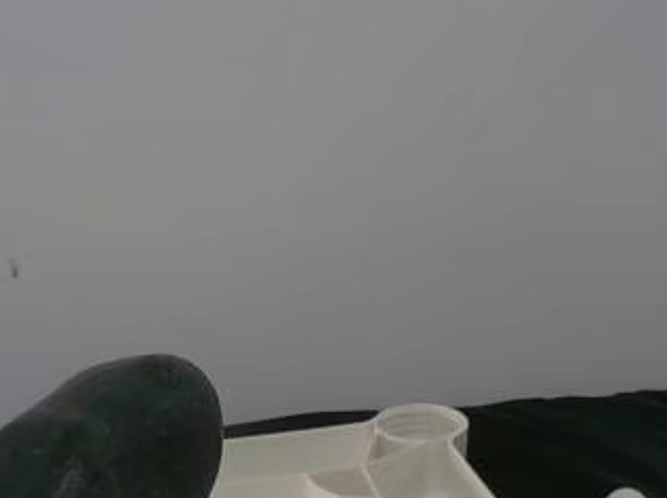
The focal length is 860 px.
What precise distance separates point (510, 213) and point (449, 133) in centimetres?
7.1

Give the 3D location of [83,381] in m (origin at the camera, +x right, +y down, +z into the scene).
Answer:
(-0.025, 0.014, 0.088)

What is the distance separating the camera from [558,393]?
2.064 ft

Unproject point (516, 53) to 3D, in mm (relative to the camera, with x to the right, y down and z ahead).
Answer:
(118, -125, 558)

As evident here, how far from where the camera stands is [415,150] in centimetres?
56.6

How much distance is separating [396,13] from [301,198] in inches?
5.06

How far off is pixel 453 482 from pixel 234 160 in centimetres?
24.1

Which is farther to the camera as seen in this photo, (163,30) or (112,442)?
(163,30)

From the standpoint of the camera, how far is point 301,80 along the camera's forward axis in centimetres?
54.5

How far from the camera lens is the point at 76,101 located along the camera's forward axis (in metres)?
0.529

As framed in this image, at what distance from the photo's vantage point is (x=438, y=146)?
1.862 feet

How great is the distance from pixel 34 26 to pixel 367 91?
0.645ft

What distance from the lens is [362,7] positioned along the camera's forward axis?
537mm

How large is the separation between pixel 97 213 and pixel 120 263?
3.4 cm

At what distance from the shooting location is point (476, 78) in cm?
55.9

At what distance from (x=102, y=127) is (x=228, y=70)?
8.3 centimetres

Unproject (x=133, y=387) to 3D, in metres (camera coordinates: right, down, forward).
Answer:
(-0.020, 0.014, 0.089)

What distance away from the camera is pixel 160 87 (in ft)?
1.753

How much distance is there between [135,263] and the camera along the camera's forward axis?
0.555m

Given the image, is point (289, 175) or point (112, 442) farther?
point (289, 175)
